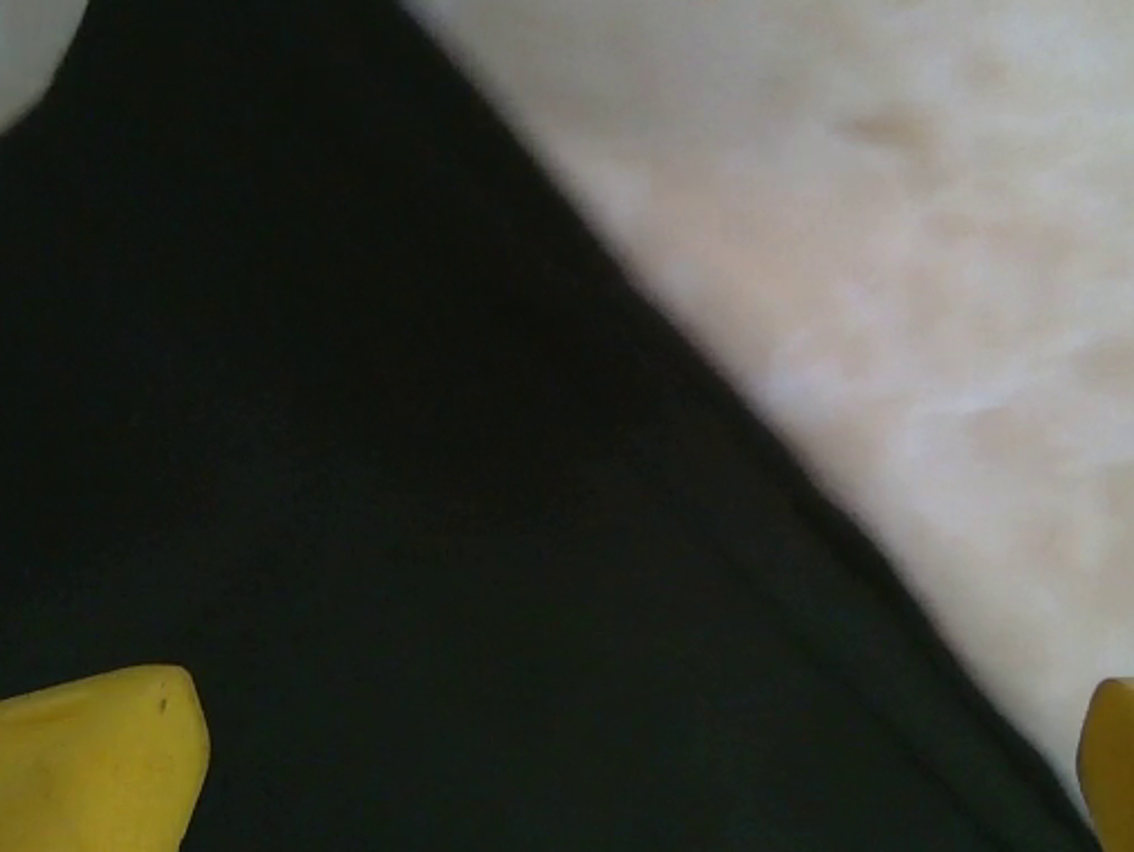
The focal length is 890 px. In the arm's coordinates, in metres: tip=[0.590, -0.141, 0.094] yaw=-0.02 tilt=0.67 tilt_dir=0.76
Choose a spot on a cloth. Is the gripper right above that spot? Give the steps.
Cloth: at (314, 420)
Where the gripper would land: (477, 607)
Error right in the image ~ -0.025 m
Error up in the image ~ 0.031 m
Image right, in the arm's axes = (cos(yaw), sin(yaw)) = (cos(-0.02), sin(-0.02)) = (1.000, -0.020)
Image up, in the arm's axes = (-sin(yaw), cos(yaw)) = (0.020, 1.000)
Move = error right * image right + error up * image up = -0.025 * (1.000, -0.020) + 0.031 * (0.020, 1.000) = (-0.024, 0.032) m
Target = tip + move = (0.590, -0.141) + (-0.024, 0.032) = (0.566, -0.109) m
Distance to move = sqrt((-0.024)**2 + 0.032**2) = 0.040 m
Lined up (within 0.02 m)? 0.040 >= 0.02, so no
